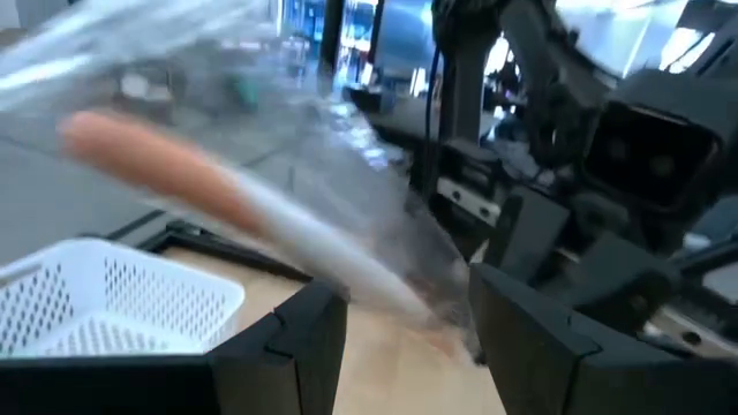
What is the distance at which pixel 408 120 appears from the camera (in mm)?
947

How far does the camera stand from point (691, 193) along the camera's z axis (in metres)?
0.155

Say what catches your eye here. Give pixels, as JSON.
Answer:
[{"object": "wrapped toothbrush", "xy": [219, 197]}]

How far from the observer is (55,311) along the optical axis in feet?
1.179

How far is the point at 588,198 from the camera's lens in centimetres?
17.5

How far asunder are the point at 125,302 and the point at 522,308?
0.424m

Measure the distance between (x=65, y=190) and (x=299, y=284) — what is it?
2536mm

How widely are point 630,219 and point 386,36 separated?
0.795 meters

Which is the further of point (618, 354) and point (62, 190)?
point (62, 190)

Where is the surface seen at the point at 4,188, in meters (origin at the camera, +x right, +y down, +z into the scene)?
(-2.170, -0.134, 2.181)

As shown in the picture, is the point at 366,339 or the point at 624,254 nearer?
the point at 624,254

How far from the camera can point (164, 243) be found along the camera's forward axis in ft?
1.662

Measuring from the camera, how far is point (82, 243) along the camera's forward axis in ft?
1.186

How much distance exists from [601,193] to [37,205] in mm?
2757

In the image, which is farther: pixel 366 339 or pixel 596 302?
pixel 366 339

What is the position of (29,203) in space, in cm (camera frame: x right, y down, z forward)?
(-192.9, -4.4, 207.8)

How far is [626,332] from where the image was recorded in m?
0.148

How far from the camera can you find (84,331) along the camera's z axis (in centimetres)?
36.5
